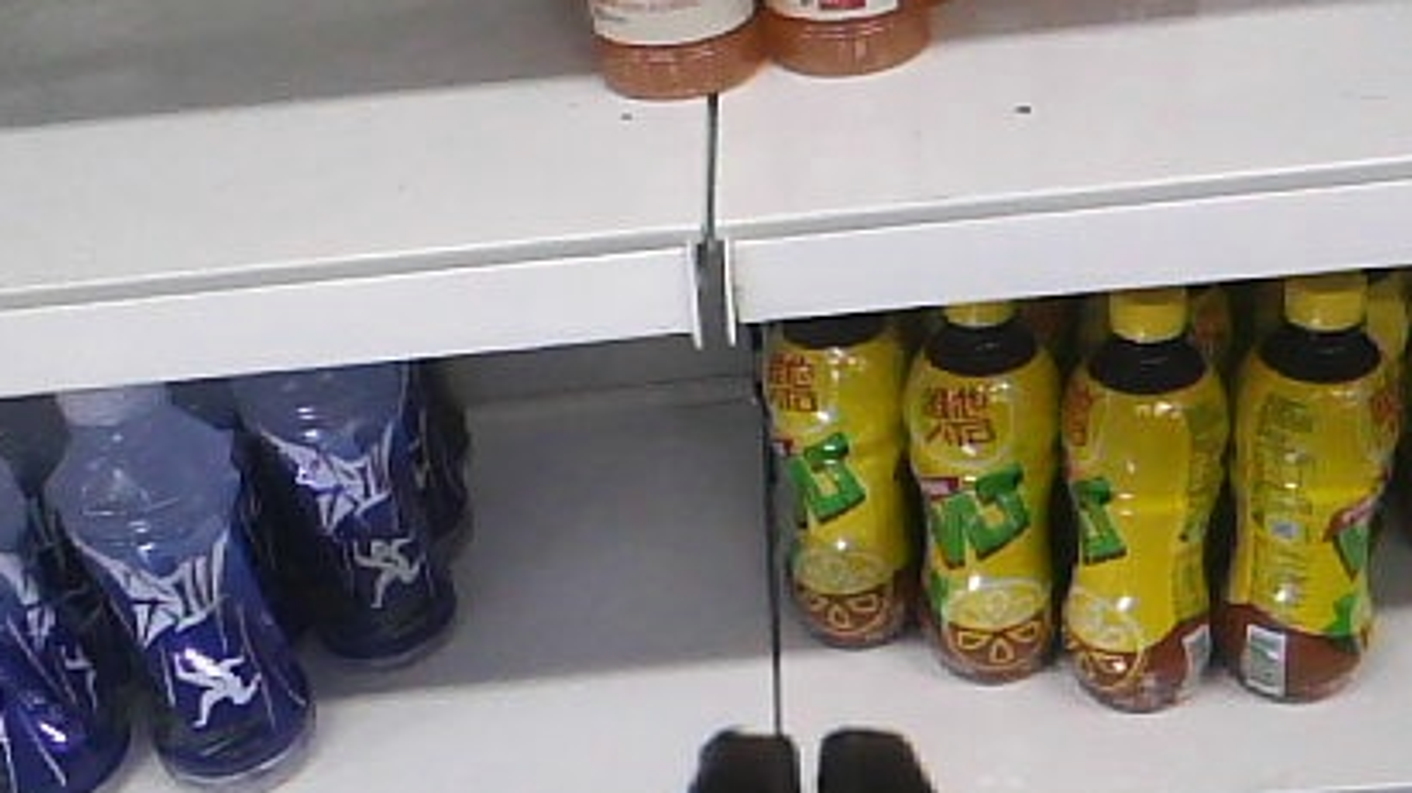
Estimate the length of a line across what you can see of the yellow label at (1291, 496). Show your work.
Physical size ≈ 5.4 cm
Edge pixels: (1239, 492), (1376, 503)
Size in the image = √((1376 − 1239)² + (503 − 492)²) = 137 px
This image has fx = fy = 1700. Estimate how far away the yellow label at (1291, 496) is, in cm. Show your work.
Distance from the camera = focal length × physical size / size in the image = 1700 × 5.4 / 137 = 67.0 cm
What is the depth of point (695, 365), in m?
1.00
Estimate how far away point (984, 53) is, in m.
0.65
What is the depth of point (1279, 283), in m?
0.68
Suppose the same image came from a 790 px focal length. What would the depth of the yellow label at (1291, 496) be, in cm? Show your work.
Distance from the camera = focal length × physical size / size in the image = 790 × 5.4 / 137 = 31.1 cm
